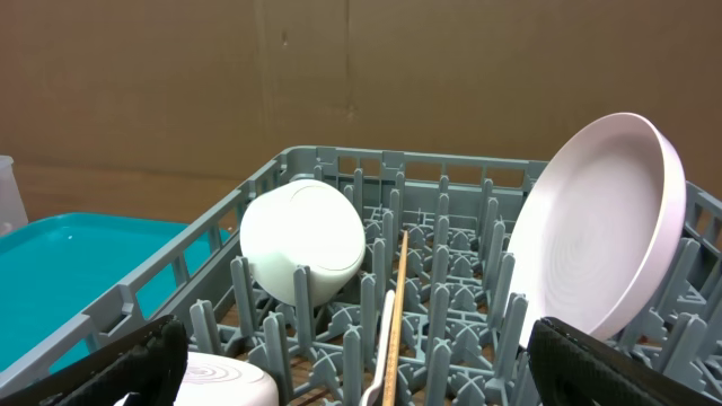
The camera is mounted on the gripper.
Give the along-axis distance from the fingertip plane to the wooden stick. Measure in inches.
5.5

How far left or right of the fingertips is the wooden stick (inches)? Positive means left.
-1.1

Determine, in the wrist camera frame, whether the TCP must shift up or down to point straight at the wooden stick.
down

